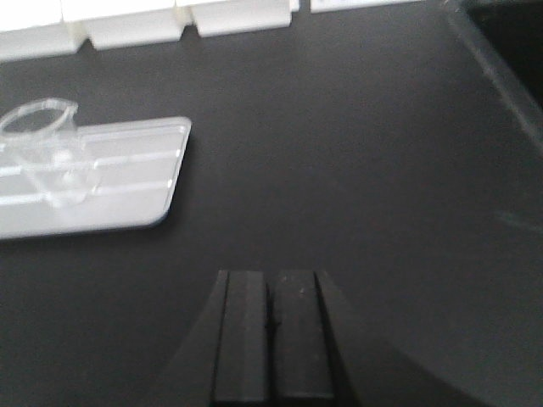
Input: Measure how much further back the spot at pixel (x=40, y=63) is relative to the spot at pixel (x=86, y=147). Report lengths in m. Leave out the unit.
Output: 0.199
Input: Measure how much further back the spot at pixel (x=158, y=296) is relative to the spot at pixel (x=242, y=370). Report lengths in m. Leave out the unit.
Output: 0.207
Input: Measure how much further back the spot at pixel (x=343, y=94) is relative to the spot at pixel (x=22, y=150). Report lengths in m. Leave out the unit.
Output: 0.114
